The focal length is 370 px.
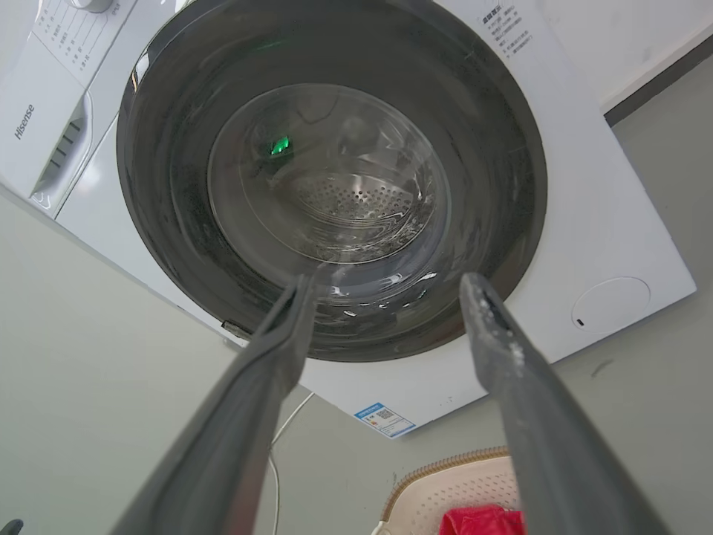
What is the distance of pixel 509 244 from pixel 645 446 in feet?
1.14

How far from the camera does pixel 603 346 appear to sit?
0.60 meters

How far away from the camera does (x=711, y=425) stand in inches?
16.54

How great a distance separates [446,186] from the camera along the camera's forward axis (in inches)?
16.68

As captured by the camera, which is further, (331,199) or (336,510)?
(336,510)

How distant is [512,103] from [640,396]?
47.7cm

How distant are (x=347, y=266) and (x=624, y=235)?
39.2cm

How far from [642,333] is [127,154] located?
778 millimetres

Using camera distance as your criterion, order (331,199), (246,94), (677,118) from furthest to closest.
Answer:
(677,118) > (331,199) > (246,94)

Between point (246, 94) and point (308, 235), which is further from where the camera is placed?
point (308, 235)

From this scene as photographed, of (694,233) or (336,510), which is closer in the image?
(694,233)

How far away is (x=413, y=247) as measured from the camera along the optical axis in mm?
512

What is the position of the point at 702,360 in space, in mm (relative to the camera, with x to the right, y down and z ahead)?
(490, 132, 471)

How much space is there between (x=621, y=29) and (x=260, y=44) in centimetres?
91.0

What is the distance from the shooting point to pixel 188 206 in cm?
47.1

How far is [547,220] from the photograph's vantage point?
0.46 m

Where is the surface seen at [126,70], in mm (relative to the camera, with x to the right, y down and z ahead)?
(-257, -220, 414)

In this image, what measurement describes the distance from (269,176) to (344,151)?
0.10 metres

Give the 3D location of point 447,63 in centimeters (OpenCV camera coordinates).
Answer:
(8.2, -18.5, 32.1)

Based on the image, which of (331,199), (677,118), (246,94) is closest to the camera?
(246,94)

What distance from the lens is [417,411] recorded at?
27.91 inches

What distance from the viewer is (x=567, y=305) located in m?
0.54

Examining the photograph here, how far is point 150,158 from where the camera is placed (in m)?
0.43
